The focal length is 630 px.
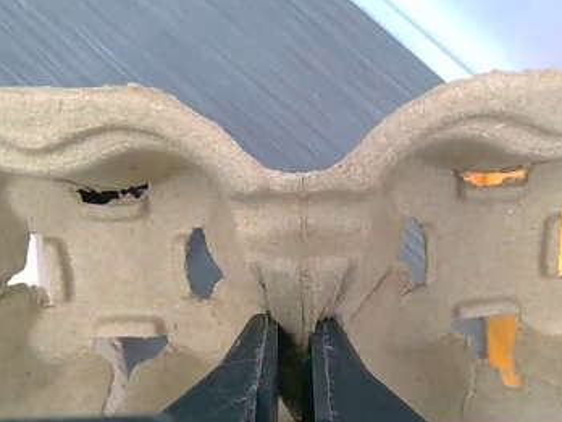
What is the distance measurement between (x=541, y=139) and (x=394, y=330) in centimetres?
6.5

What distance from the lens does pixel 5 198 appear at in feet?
0.527

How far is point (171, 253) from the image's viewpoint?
16.8 centimetres

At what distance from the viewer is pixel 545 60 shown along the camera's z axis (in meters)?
0.565

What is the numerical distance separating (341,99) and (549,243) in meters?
0.444

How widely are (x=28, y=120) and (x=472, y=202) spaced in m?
0.106

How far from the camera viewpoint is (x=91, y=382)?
174 millimetres

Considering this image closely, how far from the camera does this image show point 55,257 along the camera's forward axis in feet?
0.554

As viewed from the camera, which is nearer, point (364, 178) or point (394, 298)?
point (364, 178)

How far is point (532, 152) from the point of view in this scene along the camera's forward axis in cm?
13.2

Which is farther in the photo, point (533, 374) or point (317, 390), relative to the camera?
point (533, 374)

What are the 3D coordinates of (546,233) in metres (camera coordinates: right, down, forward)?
(0.072, 0.006, 0.167)

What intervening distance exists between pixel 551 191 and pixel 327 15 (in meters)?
0.497

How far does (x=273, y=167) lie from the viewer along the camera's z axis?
567 millimetres

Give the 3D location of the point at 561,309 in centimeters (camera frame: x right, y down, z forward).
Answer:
(8.0, 2.8, 17.4)

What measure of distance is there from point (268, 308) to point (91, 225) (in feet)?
0.190

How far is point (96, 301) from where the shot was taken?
0.574 ft

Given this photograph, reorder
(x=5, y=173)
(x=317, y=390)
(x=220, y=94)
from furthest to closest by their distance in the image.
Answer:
(x=220, y=94) → (x=5, y=173) → (x=317, y=390)

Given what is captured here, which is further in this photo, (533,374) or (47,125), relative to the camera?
(533,374)

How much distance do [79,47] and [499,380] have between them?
0.511 m

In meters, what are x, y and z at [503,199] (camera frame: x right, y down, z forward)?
(0.058, -0.003, 0.163)

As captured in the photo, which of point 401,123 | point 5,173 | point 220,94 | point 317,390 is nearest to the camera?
point 317,390

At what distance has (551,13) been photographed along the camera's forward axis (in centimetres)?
52.8
